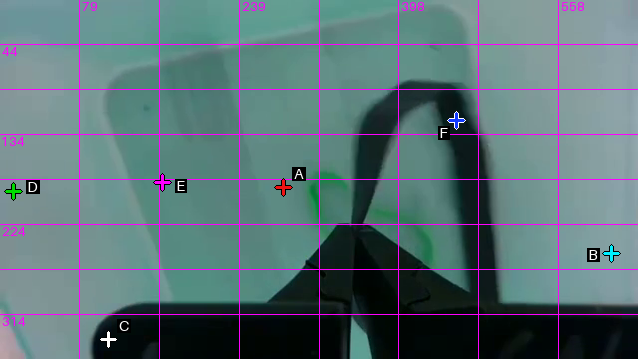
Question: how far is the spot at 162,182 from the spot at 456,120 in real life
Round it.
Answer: 0.14 m

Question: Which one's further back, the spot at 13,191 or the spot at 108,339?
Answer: the spot at 13,191

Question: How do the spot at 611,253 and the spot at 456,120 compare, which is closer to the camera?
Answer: the spot at 456,120

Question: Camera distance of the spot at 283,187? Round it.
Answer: 0.15 m

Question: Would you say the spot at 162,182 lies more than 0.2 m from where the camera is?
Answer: no

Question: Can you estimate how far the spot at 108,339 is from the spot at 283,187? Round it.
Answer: 0.12 m

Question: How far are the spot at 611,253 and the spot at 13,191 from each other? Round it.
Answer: 0.31 m

